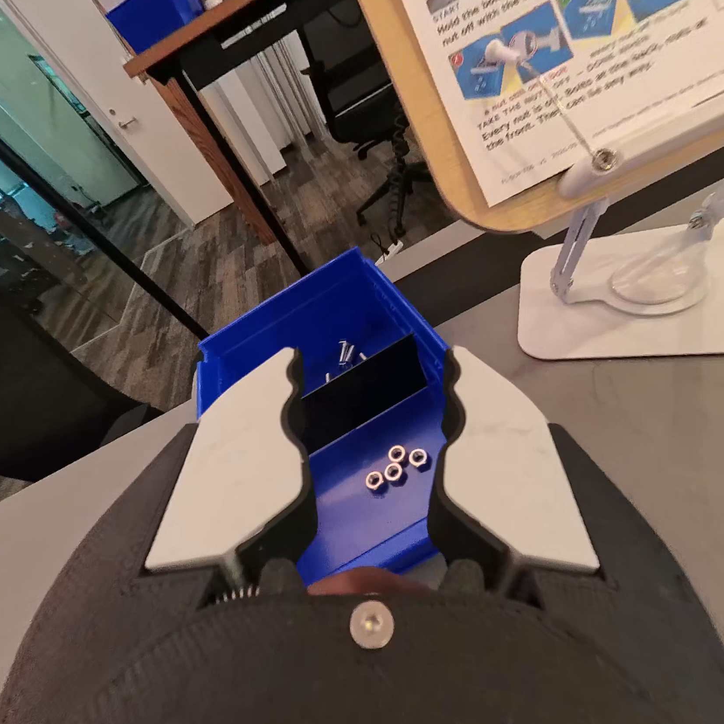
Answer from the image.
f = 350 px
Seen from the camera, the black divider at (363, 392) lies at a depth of 0.34 metres.
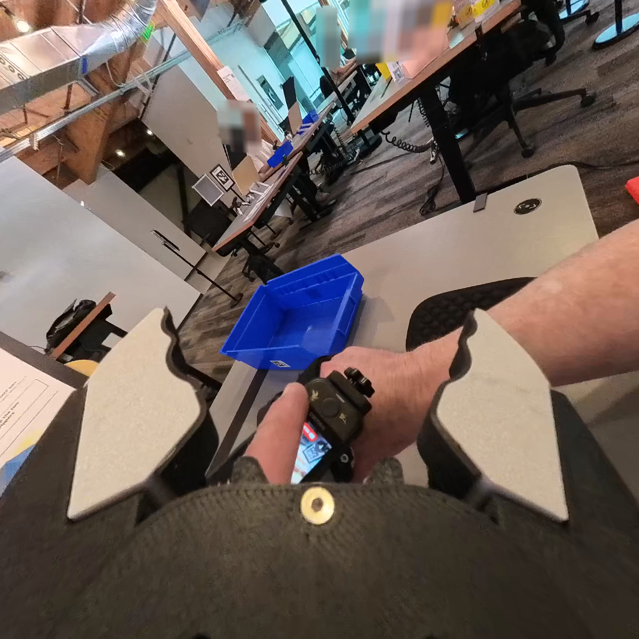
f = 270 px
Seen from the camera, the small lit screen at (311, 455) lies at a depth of 0.15 metres.
